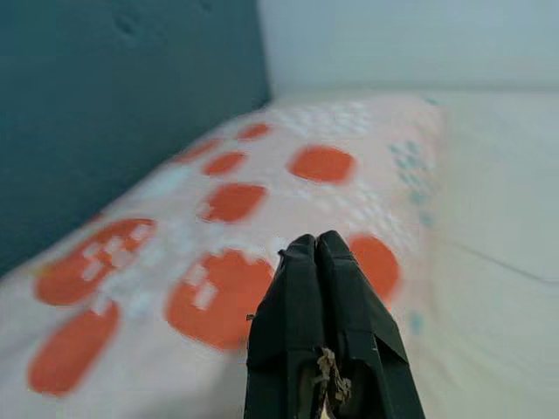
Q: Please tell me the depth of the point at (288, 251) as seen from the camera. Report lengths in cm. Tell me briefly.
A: It's about 9.5 cm away.
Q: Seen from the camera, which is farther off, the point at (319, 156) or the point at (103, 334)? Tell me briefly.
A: Looks like the point at (319, 156).
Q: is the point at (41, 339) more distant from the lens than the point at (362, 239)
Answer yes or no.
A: no
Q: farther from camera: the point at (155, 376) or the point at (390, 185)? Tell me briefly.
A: the point at (390, 185)
